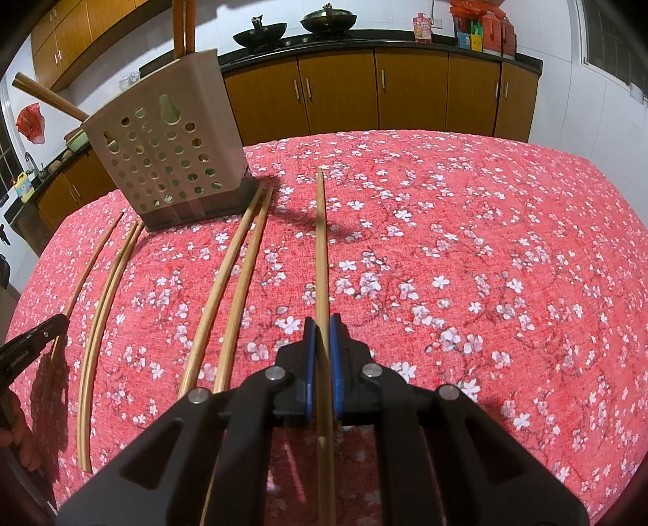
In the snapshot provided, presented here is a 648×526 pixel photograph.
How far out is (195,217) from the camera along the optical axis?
21.2 centimetres

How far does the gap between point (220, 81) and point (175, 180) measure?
0.304ft

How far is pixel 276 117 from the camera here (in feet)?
3.708

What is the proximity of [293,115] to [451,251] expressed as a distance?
1.267 m

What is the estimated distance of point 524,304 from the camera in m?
0.118

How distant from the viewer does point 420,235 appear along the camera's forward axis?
166 mm

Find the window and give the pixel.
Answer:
(616, 41)

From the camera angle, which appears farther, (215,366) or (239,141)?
(239,141)

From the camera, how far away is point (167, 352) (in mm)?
130

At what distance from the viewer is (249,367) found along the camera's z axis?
120mm

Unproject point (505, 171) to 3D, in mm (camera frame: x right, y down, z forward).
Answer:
(210, -107, 216)

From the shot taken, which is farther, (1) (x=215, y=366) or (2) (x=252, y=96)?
(2) (x=252, y=96)

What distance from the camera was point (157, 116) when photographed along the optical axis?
0.129 metres

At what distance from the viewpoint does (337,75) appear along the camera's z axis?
3.180 feet

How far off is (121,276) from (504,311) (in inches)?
12.23

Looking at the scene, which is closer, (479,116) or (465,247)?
(465,247)

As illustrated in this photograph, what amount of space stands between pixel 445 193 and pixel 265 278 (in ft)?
0.544

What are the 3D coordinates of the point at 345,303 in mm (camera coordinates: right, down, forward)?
(12, 22, 140)
